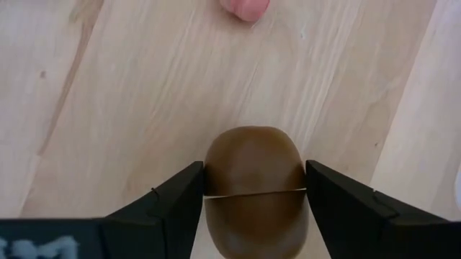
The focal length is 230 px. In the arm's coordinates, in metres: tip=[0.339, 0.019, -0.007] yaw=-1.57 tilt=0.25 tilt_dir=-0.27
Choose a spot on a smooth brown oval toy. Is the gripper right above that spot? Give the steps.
Smooth brown oval toy: at (253, 188)
Where the gripper would land: (252, 170)
Offset right in the picture ~ -0.003 m
Offset up in the picture ~ 0.000 m
Picture right, in the arm's axes = (cos(yaw), sin(yaw)) = (cos(-1.57), sin(-1.57)) = (0.001, -1.000)
Picture up, in the arm's axes = (-sin(yaw), cos(yaw)) = (1.000, 0.001)
Move = offset right * picture right + offset up * picture up = -0.003 * (0.001, -1.000) + 0.000 * (1.000, 0.001) = (0.000, 0.003) m
Target = tip + move = (0.339, 0.019) + (0.000, 0.003) = (0.339, 0.022) m
Length of the move = sqrt(0.000**2 + 0.003**2) = 0.003 m
Lined up (within 0.02 m)? 0.003 < 0.02, so yes
